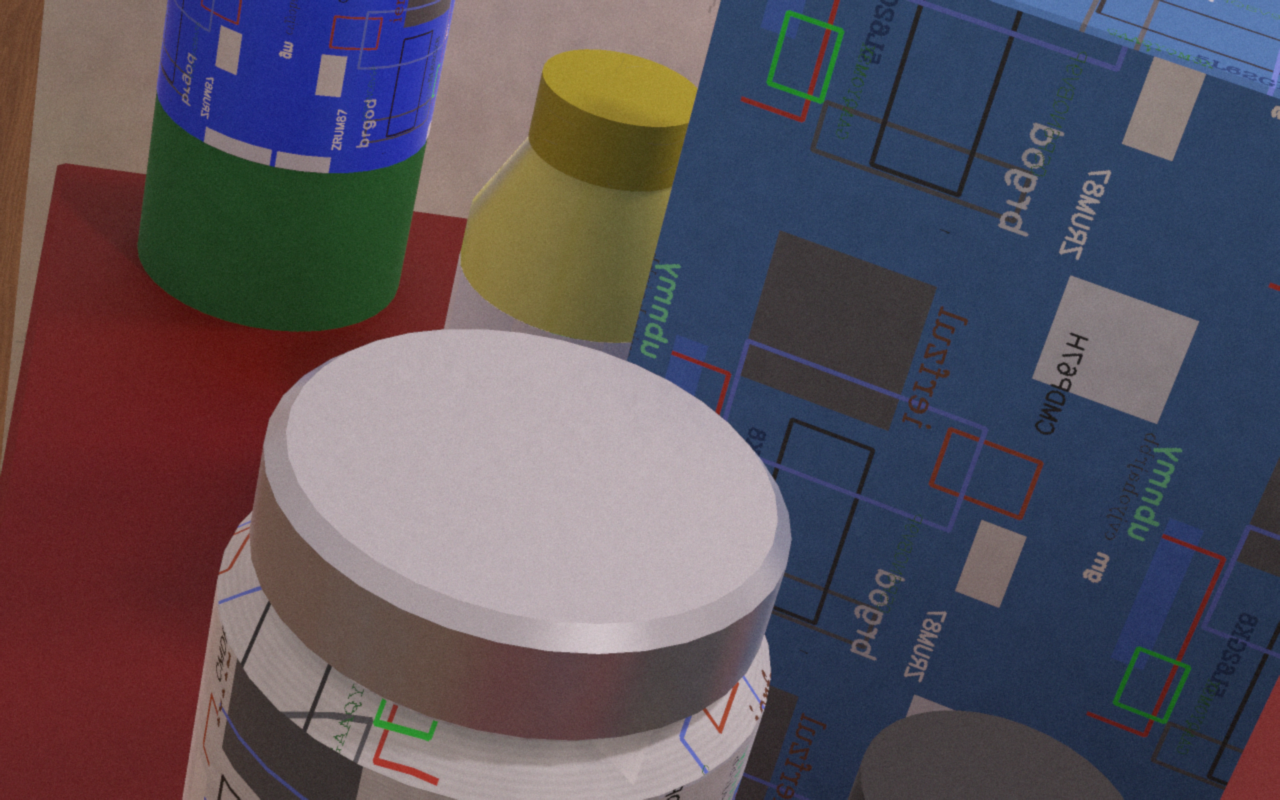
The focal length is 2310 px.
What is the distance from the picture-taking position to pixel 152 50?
2.019ft

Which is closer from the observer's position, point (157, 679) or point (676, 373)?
point (676, 373)

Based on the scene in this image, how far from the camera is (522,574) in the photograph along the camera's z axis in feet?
0.735

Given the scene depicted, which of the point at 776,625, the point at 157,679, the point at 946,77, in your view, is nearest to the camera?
the point at 946,77

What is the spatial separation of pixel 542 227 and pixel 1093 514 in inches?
5.15

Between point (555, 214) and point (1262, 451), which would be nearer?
point (1262, 451)

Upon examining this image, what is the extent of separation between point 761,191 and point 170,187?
0.220m

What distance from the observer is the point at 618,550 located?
0.231 metres

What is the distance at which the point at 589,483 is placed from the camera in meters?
0.240

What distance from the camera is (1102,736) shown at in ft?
1.105

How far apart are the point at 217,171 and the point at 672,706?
28.8 centimetres

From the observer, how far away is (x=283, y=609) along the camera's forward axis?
9.05 inches

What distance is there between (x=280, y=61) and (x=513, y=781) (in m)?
0.276

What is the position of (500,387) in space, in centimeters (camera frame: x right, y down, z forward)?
(-1.5, -0.1, 25.1)

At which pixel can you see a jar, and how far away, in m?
(491, 585), 0.221 m

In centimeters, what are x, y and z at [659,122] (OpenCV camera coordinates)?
(0.3, -4.9, 40.7)

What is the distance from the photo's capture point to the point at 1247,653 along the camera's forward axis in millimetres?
323

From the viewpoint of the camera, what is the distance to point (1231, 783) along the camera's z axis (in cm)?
44.9
